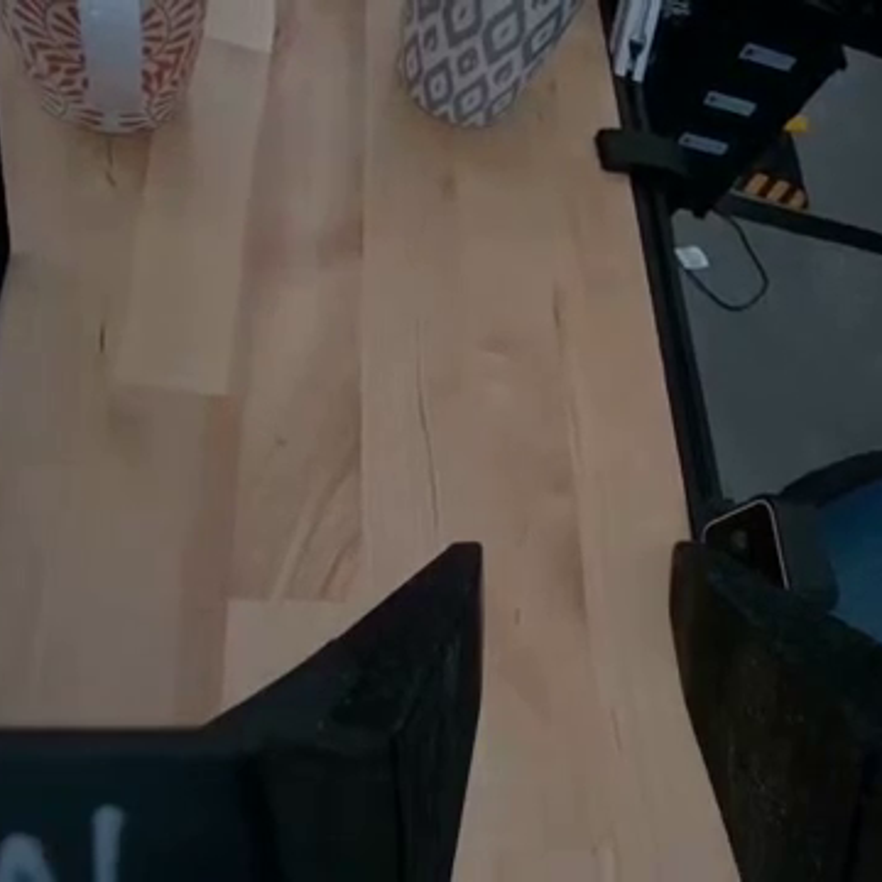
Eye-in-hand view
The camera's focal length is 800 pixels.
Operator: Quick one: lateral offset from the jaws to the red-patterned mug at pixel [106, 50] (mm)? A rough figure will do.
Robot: left 167
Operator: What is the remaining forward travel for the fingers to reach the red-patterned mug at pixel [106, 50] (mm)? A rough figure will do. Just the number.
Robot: 233
